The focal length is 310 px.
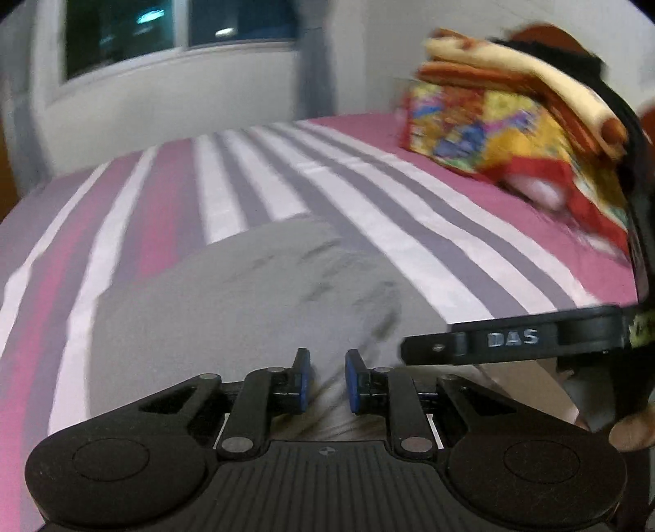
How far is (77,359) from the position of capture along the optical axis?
0.244 m

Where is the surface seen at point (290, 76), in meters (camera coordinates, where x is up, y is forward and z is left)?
(1.320, 1.621, 0.236)

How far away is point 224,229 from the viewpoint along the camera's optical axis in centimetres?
44.2

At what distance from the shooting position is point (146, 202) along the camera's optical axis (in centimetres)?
54.3

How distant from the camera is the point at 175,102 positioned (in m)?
1.402

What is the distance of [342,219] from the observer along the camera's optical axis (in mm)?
463

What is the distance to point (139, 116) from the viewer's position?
52.53 inches

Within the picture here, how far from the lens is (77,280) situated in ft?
1.143

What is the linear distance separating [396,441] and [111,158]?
6.617 feet

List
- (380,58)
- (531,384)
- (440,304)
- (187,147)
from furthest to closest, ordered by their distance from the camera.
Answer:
(380,58), (187,147), (440,304), (531,384)

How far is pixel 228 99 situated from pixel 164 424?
1.960 m

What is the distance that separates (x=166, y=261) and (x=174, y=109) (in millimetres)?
1596

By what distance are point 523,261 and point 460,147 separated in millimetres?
425

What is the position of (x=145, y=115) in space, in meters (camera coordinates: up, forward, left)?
(0.980, 1.350, 1.067)

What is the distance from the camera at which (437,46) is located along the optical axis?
640 millimetres

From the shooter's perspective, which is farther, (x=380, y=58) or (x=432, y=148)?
(x=380, y=58)

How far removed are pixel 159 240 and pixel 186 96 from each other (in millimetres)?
1539

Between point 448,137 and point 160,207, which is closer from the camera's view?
point 160,207

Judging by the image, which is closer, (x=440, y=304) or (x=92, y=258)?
(x=440, y=304)

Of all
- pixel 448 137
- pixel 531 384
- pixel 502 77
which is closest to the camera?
pixel 531 384

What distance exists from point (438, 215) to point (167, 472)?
51.8cm

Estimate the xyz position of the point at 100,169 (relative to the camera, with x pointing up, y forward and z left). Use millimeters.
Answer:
(418, 837, 844)

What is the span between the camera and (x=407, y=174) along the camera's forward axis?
2.073 feet
